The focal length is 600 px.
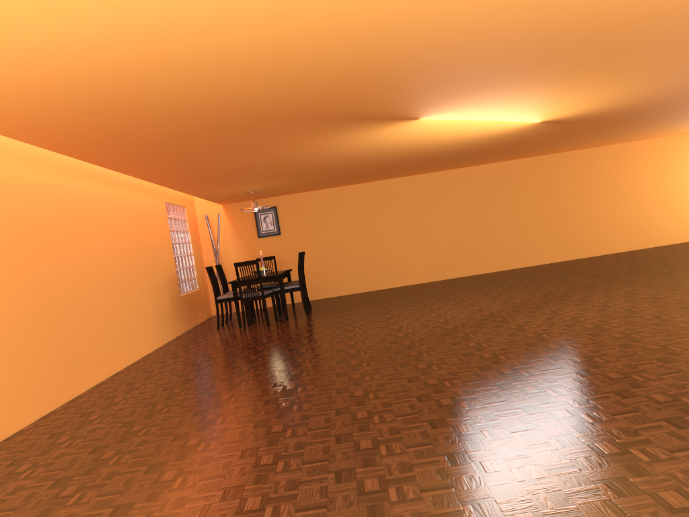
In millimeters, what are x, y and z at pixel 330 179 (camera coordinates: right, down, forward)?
(-197, -1076, 8122)

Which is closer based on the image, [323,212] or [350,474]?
[350,474]

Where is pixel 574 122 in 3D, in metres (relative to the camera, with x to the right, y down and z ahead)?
(2.41, -1.42, 6.23)

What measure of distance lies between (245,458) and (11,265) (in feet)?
7.77

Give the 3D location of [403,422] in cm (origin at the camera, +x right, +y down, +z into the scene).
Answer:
(27, 75, 272)

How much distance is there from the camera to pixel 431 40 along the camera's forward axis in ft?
9.05

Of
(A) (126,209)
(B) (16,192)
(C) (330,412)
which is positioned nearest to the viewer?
(C) (330,412)

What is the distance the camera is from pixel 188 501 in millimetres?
2199

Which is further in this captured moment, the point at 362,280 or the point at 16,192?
the point at 362,280

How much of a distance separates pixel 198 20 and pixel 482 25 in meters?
1.27

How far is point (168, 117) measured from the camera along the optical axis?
3.43 m

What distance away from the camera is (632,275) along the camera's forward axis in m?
6.53

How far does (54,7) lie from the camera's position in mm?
1853

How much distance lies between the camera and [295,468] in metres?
2.36

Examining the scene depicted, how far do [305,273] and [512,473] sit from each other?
299 inches

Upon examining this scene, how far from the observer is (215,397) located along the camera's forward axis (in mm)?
3797

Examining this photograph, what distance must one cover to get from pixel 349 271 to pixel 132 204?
12.8 ft

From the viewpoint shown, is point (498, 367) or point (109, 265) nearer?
point (498, 367)

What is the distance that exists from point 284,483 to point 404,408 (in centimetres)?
88

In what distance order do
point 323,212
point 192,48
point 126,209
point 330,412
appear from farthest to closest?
point 323,212
point 126,209
point 330,412
point 192,48

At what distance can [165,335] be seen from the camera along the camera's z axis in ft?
22.8

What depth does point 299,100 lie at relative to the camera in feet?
11.5

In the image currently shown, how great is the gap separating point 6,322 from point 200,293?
513cm
